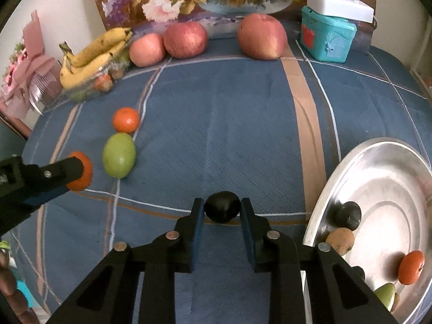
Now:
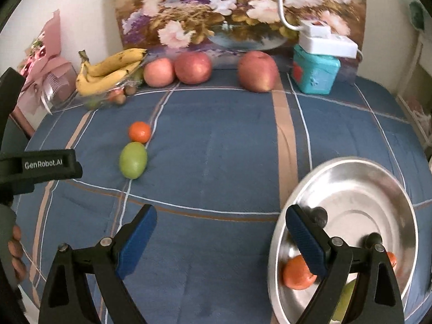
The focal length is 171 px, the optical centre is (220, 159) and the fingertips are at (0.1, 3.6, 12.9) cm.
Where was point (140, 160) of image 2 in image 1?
[126, 154]
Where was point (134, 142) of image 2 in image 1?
[119, 133]
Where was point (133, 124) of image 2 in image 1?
[118, 111]
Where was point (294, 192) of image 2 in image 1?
[328, 185]
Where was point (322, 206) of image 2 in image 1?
[354, 200]
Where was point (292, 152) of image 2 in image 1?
[316, 131]
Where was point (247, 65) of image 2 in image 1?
[249, 29]
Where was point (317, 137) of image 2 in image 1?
[342, 111]
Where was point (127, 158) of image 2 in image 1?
[112, 154]
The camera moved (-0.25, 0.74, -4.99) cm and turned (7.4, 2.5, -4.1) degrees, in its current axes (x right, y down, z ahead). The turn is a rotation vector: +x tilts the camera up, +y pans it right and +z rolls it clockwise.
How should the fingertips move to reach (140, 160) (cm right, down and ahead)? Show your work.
Match in image 1: (126, 154)
Lens distortion: too large to triangulate
Estimated depth ≈ 20.6 cm
Right of the camera ≈ -10.4 cm
Down from the camera ≈ 0.2 cm
Offset = (right, down, depth) - fingertips = (-10.4, 0.2, 20.6) - (0.1, 3.6, 12.9) = (-10.5, -3.4, 7.7) cm
Between the fingers? no
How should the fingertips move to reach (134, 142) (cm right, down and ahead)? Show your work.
Match in image 1: (119, 133)
Lens distortion: too large to triangulate
Estimated depth ≈ 21.5 cm
Right of the camera ≈ -11.9 cm
Down from the camera ≈ -2.3 cm
Offset = (right, down, depth) - fingertips = (-11.9, -2.3, 21.5) - (0.1, 3.6, 12.9) = (-12.0, -5.9, 8.6) cm
Between the fingers? no
